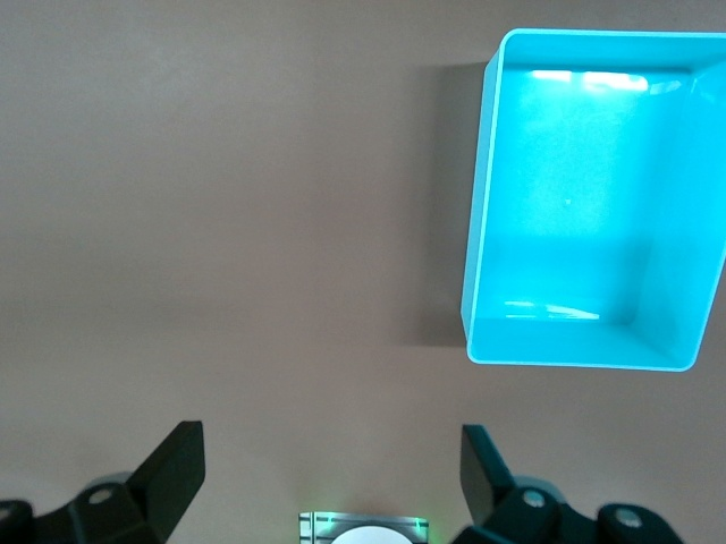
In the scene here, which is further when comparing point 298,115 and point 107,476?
point 107,476

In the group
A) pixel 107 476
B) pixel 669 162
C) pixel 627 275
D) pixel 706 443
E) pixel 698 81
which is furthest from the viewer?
pixel 107 476

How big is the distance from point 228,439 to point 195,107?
0.448m

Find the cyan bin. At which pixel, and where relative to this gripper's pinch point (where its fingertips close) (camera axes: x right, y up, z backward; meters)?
(477, 273), offset (0.122, 0.060, -0.275)

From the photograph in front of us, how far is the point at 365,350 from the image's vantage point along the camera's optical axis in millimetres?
578

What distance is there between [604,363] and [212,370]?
47.9cm

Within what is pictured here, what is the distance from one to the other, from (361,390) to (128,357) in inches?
12.61

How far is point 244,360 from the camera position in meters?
0.589

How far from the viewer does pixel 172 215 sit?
0.534 metres

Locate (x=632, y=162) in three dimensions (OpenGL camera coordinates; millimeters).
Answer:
(303, 126, -494)

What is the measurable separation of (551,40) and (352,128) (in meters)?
0.216

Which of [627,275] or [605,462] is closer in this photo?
[627,275]

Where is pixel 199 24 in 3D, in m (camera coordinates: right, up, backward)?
(-0.180, 0.270, -0.470)

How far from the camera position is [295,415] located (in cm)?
61.2

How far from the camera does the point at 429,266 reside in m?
0.541

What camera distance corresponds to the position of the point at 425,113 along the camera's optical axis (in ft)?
1.605

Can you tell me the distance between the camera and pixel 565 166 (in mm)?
499

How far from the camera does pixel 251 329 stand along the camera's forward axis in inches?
22.63
